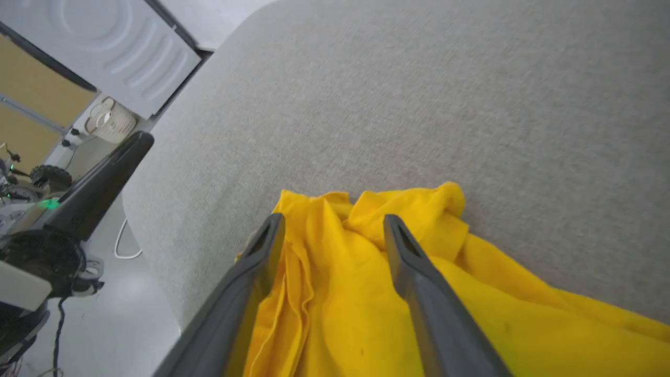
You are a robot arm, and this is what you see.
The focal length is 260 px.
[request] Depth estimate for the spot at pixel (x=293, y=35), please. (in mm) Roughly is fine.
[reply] about 366 millimetres
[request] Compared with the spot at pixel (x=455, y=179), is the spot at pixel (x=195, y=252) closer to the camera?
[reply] no
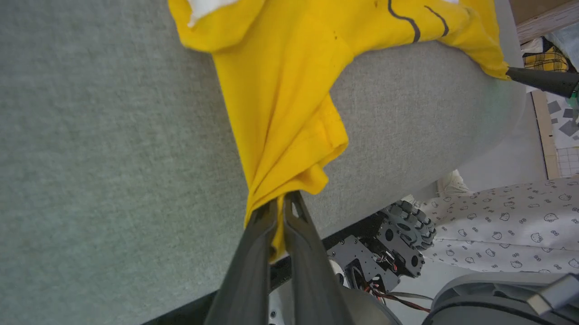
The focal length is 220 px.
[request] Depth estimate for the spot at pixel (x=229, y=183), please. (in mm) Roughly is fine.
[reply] about 116 millimetres
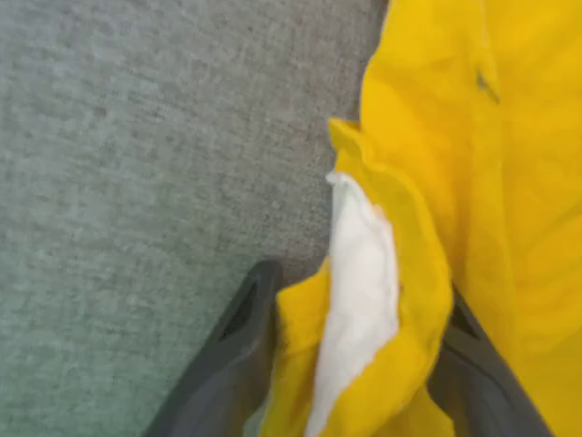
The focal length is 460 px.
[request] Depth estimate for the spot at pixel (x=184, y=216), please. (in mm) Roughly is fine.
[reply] about 95 millimetres
